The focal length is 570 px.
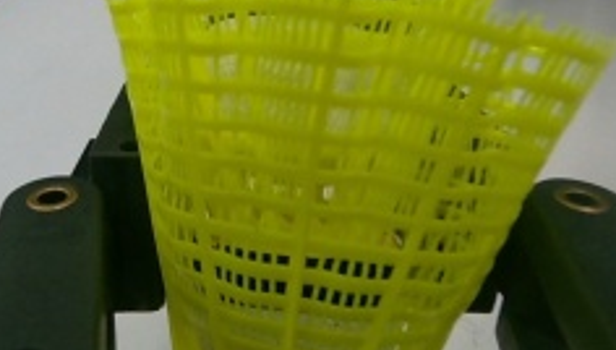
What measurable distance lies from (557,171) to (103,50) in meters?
0.249

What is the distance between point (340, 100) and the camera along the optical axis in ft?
0.190

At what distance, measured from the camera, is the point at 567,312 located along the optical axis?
69 millimetres

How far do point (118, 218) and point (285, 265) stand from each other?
0.030 metres

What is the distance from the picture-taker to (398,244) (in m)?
0.068

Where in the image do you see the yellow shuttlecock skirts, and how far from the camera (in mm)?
[319, 142], 60 mm

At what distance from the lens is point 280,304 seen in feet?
0.231

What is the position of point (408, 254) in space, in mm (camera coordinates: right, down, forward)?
(11, 9, 67)

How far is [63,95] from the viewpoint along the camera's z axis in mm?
299

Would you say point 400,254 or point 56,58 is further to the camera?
point 56,58

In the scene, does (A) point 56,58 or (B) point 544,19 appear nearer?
(B) point 544,19

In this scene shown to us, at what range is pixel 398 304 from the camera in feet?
0.235

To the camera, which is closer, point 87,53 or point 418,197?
point 418,197

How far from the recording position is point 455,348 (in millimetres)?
177

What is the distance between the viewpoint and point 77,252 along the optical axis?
6.6 cm

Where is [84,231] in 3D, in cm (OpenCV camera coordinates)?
(-2.8, 0.7, 7.0)
